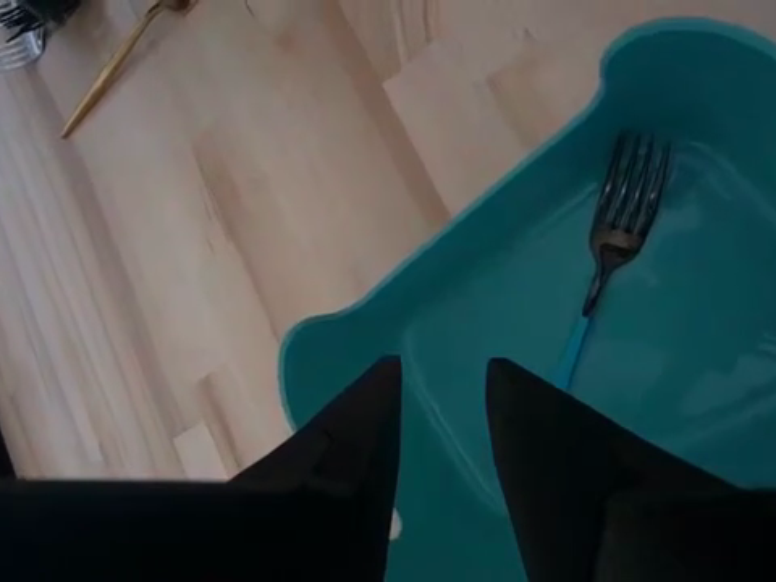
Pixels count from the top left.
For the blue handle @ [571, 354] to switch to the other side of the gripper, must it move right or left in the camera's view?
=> left
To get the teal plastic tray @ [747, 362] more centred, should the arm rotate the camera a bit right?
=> yes
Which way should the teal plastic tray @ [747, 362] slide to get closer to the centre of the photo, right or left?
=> left
